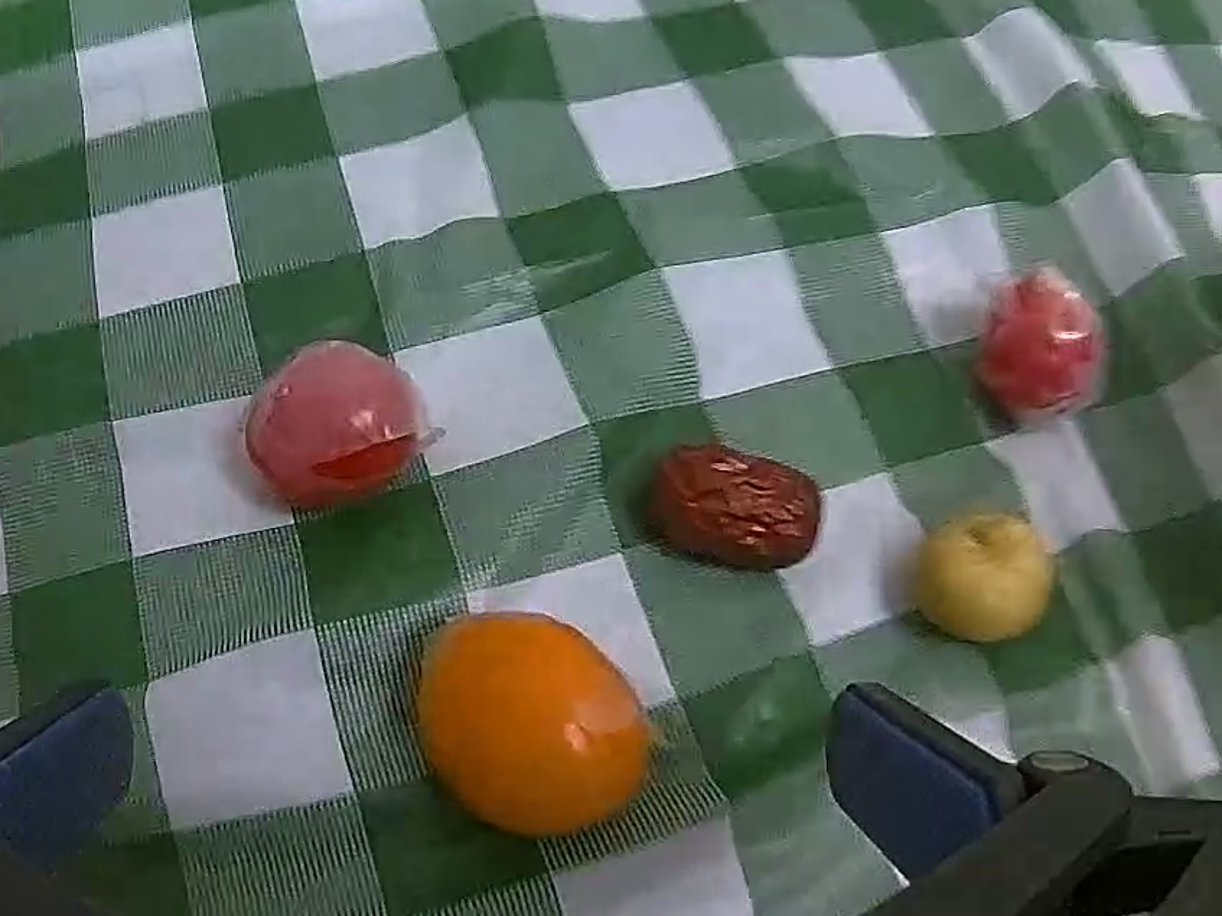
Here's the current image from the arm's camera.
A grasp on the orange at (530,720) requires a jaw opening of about 3.7 centimeters.
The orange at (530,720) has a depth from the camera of 16.3 centimeters.
